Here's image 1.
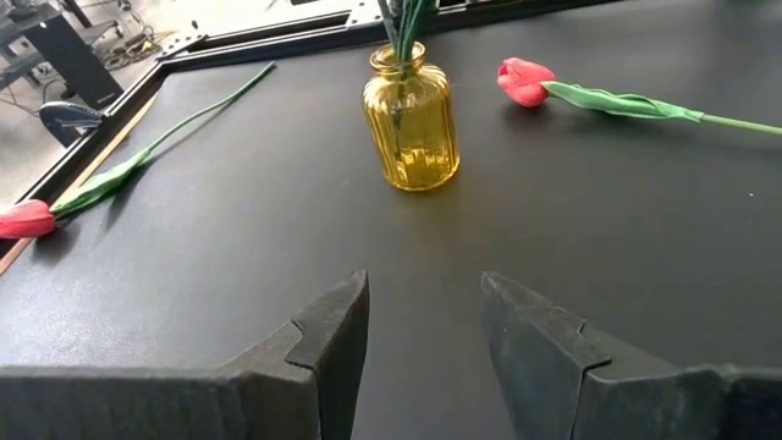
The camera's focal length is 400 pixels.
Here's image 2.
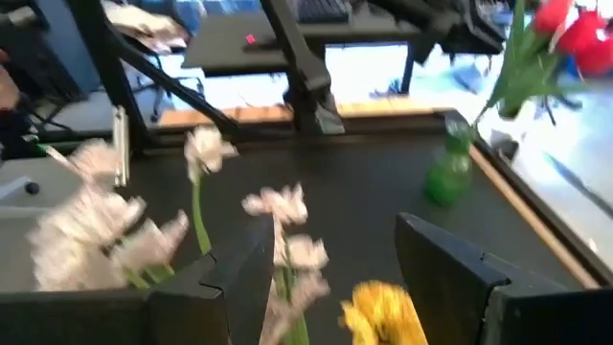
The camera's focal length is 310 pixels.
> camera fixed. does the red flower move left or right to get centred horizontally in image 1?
left
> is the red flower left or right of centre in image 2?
right
